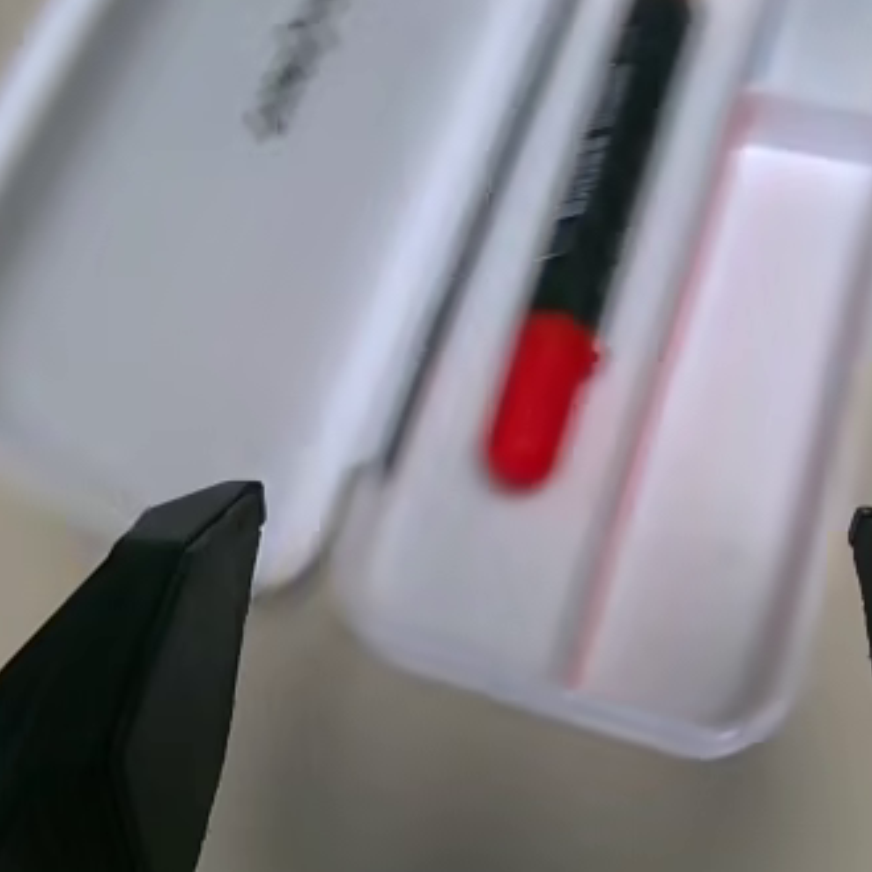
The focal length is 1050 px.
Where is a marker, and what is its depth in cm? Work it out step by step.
Position in the image: (556, 350)
Endpoints: (556, 222), (622, 242)
Size in pixels = sqrt((622 - 556)^2 + (242 - 222)^2) = 69 px
Physical size ≈ 1.4 cm
Distance = focal length * physical size / size in pixels = 1050 * 1.4 / 69 = 21.3 cm
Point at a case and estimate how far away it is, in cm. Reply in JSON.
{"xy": [268, 151], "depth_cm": 18.1}
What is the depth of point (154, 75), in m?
0.159
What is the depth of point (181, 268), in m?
0.167
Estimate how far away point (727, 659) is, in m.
0.188
